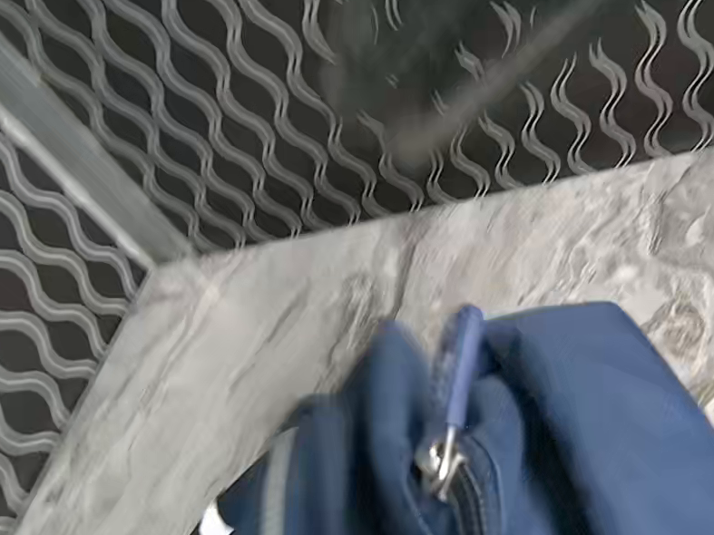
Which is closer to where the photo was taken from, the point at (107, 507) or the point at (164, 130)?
The point at (107, 507)
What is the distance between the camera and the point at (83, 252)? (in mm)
762 millimetres
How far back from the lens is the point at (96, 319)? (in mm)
756 millimetres
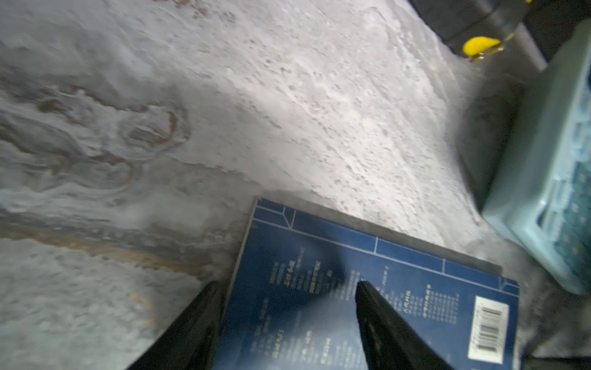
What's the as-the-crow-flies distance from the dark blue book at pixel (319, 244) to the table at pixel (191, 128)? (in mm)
77 millimetres
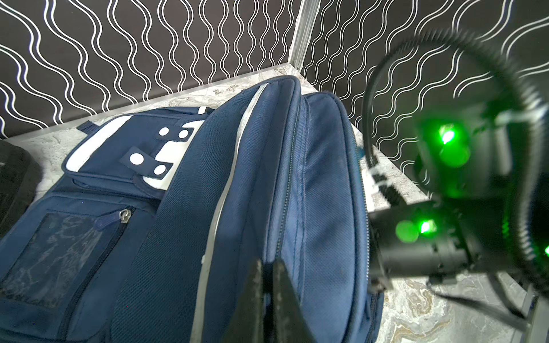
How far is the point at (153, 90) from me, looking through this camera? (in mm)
449 millimetres
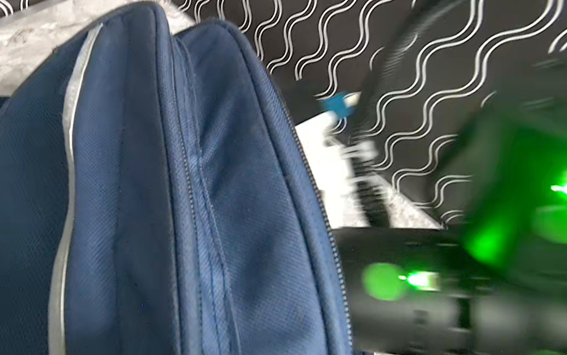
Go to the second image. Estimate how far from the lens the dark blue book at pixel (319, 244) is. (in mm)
99 millimetres
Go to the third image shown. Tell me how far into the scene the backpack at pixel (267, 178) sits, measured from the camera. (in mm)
112 millimetres
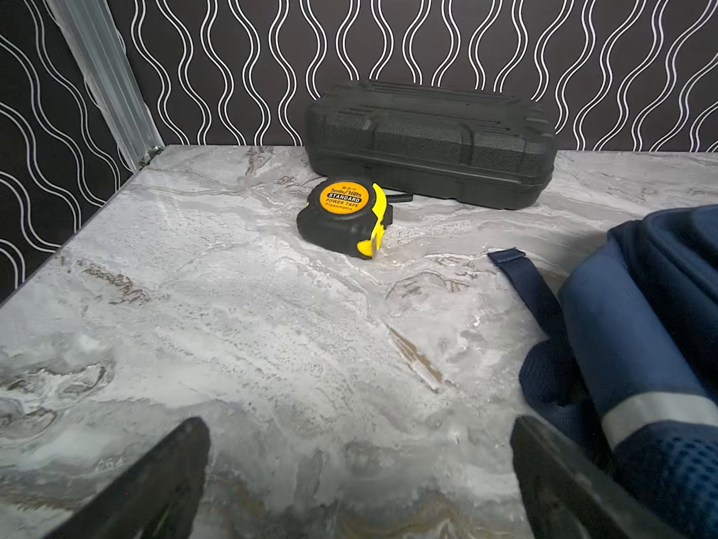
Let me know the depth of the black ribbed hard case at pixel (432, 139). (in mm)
291 millimetres
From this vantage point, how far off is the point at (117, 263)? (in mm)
266 millimetres
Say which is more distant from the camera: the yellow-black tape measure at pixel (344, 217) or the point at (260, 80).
The point at (260, 80)
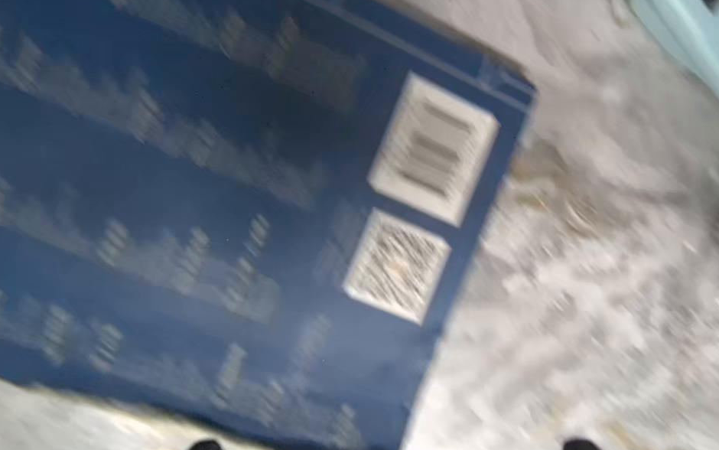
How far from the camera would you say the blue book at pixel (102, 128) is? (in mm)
148 millimetres
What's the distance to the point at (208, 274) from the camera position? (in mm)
160 millimetres
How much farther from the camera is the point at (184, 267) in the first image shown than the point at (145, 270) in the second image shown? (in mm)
704 millimetres
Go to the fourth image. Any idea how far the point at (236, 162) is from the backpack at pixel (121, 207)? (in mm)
41 millimetres
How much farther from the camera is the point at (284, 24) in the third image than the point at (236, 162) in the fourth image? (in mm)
417 millimetres
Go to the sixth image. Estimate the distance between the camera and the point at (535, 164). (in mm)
167 millimetres
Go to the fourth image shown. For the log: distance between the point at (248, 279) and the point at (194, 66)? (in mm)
88 millimetres
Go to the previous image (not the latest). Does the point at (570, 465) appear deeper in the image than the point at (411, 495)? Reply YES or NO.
NO
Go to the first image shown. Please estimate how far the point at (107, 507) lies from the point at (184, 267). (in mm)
285 millimetres
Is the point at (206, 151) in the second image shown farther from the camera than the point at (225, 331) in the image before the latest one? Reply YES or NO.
NO
